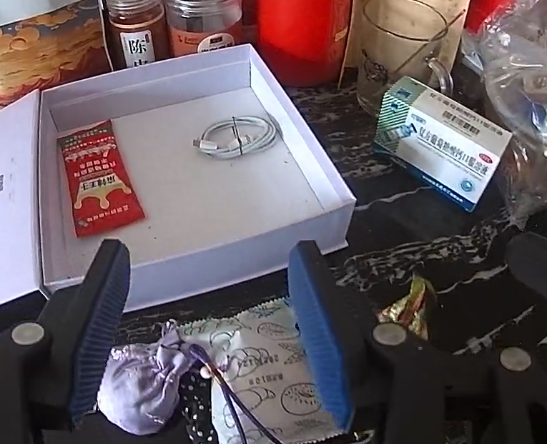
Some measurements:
Q1. So how far away from us is the spot at <319, 86> in this picture? (Unit: centimetres)
A1. Close to 48.0 cm.

Q2. How much distance separates the camera from the red sachet at <102, 174>? (Unit: centimetres)
A2. I'd say 37.4 cm.

Q3. Of the blue-white medicine box at <442, 145> and the lilac pouch at <138, 392>, which lies nearer to the camera?
A3. the lilac pouch

Q4. Estimate depth: the open white box at <331, 170>. (Unit: centimetres)
A4. It's roughly 33.5 cm from the lens.

Q5. Work out how far the red canister at <306, 6> is from the camera's viewpoint. (Unit: centimetres)
A5. I'd estimate 39.3 cm.

Q6. Which sits in front relative to the camera, the spot at <28, 6> or the white patterned packet at <267, 374>?
A6. The nearer one is the white patterned packet at <267, 374>.

Q7. Where along the depth axis is the crumpled gold-brown wrapper at <410, 299>, counting from the camera? (Unit: centimetres)
A7. Depth: 24.7 cm.

